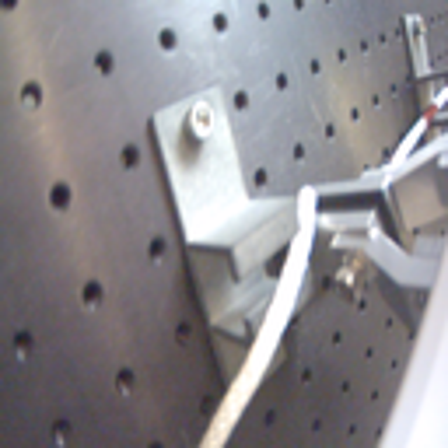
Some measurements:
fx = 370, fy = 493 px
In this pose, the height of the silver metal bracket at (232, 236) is 0.03 m.
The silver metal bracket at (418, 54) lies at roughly 0.23 m from the camera.
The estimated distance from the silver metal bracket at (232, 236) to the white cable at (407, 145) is 0.14 m.
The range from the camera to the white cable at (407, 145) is 0.20 m.
